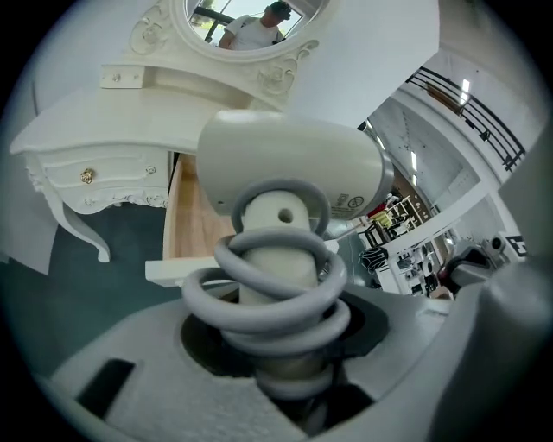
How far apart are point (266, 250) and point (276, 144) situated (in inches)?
2.84

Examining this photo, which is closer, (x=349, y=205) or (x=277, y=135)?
(x=277, y=135)

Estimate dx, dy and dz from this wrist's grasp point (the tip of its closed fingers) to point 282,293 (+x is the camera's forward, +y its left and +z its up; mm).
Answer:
(-48, 6, 16)

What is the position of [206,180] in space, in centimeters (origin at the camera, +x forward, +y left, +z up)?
(9.3, 5.8, 3.1)

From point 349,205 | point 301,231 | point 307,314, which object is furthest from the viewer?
point 349,205

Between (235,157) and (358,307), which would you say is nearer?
(358,307)

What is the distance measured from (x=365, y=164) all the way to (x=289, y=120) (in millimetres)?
70

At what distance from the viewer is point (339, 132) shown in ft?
0.290

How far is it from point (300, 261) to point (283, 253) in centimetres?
1.1

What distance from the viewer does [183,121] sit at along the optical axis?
252 millimetres

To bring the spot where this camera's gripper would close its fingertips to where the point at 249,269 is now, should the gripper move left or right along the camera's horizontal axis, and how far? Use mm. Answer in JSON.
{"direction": "left", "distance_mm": 24}

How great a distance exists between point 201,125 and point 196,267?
36.3 centimetres

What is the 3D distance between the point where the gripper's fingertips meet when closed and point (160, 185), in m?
0.399

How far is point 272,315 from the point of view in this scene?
0.162 feet

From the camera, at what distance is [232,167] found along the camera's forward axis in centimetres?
8.9

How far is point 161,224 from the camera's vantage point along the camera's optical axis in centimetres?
31.1

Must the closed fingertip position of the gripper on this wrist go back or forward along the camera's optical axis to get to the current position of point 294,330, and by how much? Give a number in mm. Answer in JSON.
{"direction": "back", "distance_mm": 53}

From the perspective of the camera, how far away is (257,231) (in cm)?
7.3

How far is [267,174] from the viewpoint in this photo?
93mm

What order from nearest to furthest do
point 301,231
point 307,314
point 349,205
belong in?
point 307,314, point 301,231, point 349,205

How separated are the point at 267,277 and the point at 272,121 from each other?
0.105 m

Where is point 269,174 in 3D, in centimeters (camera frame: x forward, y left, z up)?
(9.3, 0.7, 3.4)

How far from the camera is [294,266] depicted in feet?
0.237

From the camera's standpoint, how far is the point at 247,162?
0.088 meters

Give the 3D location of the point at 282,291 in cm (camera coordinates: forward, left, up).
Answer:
(6.2, -0.2, -3.6)

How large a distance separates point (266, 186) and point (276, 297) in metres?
0.070

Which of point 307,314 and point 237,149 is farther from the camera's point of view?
point 237,149
